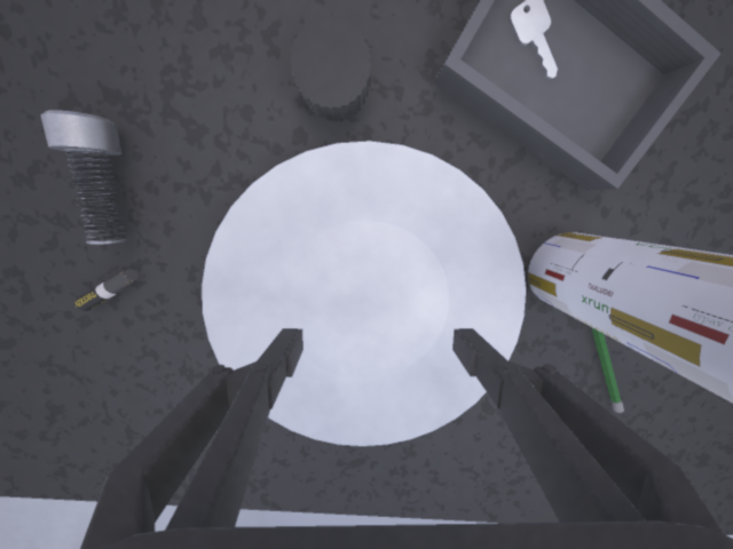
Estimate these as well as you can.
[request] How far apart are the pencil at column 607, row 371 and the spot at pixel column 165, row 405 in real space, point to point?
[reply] approx. 0.355m
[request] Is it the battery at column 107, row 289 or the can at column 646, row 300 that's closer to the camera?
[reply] the can
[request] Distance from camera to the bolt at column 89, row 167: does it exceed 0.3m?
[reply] no
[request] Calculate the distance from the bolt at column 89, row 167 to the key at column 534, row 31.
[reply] approx. 0.270m
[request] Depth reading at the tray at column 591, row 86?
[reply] approx. 0.176m
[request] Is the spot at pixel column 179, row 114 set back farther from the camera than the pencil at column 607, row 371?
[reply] no
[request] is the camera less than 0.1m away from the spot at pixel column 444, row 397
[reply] no
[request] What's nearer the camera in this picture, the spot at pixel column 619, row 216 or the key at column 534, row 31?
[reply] the key at column 534, row 31
